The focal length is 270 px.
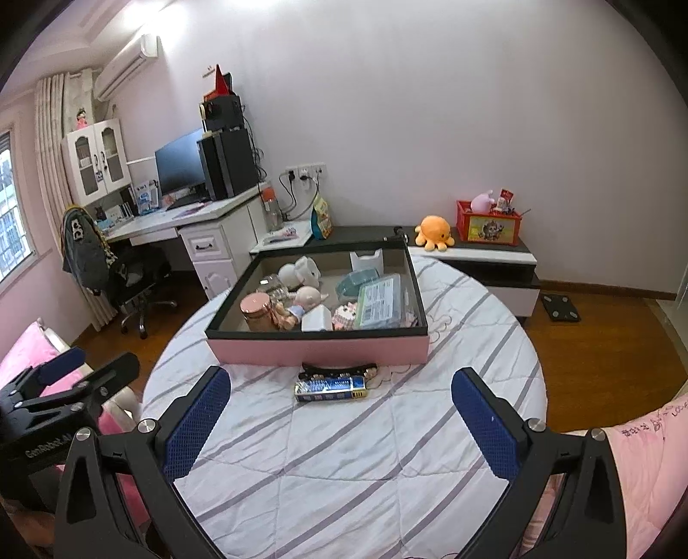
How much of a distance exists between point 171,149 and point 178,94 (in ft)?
1.51

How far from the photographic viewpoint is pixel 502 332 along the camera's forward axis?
315 mm

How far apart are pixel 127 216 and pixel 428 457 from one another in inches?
100.32

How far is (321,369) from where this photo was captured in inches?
12.24

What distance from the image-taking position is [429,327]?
0.35 metres

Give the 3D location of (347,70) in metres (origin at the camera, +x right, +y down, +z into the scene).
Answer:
(0.042, -1.179, 1.026)

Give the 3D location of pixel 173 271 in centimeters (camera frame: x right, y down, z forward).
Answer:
(-157.3, -22.4, 217.0)

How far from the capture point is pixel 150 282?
5.080 feet

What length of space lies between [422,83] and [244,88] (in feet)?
3.34

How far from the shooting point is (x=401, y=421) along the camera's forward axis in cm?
24.5

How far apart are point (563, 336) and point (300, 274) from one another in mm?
1487

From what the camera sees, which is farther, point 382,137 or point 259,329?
point 382,137

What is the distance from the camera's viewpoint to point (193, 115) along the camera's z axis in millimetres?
1292

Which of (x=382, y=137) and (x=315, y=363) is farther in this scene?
(x=382, y=137)

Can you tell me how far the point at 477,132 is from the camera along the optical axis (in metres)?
1.06

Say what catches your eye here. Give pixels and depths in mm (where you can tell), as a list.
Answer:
- white block (317, 320): 342 mm
- orange plush (434, 231): 1154 mm
- pink box (318, 350): 306 mm
- blue lighter-like bar (331, 385): 282 mm
- copper-lidded jar (256, 311): 345 mm
- clear case (381, 300)

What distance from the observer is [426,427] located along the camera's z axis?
23.3cm

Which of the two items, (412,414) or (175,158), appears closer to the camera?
(412,414)
